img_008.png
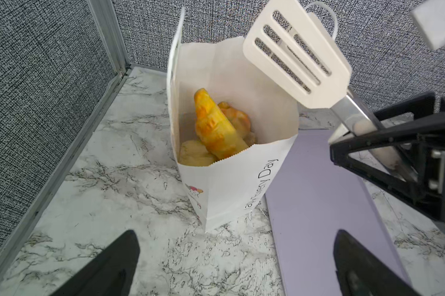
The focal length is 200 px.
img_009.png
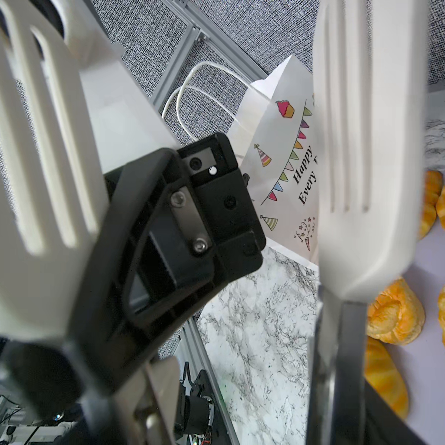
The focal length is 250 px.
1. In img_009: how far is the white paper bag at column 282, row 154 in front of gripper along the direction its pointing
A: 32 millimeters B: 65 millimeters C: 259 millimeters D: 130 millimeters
C
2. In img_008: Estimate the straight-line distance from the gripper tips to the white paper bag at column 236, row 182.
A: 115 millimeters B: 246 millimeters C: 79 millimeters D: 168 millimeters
D
